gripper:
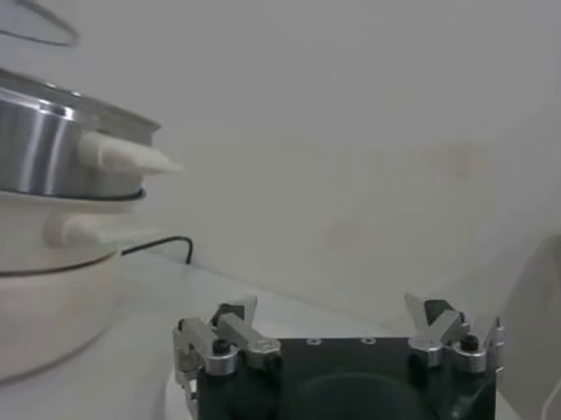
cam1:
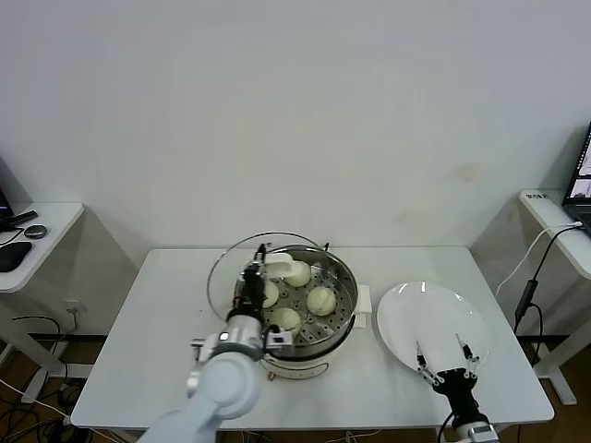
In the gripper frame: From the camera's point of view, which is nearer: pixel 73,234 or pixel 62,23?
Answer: Pixel 73,234.
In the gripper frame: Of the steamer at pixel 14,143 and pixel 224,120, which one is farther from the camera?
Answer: Pixel 224,120.
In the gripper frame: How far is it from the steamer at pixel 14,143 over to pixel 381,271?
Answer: 553 mm.
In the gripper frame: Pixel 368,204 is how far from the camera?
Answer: 654 mm.
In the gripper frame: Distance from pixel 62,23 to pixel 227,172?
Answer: 427 mm.
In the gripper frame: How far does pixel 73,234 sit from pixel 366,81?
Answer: 530 mm.
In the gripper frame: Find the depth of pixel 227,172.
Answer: 688 mm.
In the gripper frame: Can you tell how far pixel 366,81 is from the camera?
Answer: 646 mm.
